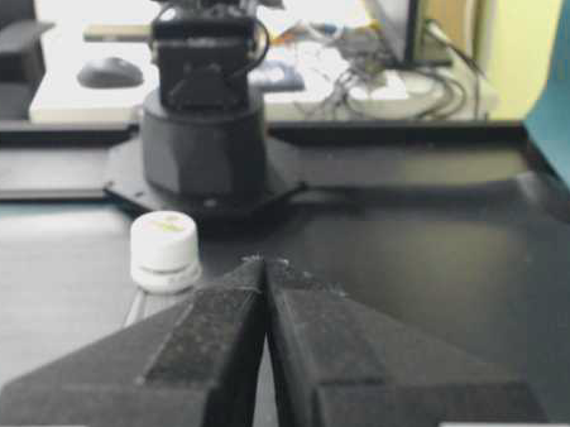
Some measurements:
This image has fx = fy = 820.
<question>How far into the scene is the spot at pixel (338,312), counting from the camera? [centimeters] Round it.</question>
<answer>Looks like 12 cm.</answer>
<question>How far away does the spot at pixel (306,154) sit from the point where this was shot? [centimeters] Round it.</question>
<answer>95 cm from the camera.</answer>
<question>The spot at pixel (148,292): less than 16 cm from camera? (yes/no)</question>
<answer>No</answer>
<question>distance from camera to the spot at pixel (526,297)? [centimeters] Round it.</question>
<answer>Depth: 68 cm.</answer>
<question>Is the spot at pixel (118,19) less than 290 cm away from where the picture was taken? (yes/no)</question>
<answer>Yes</answer>
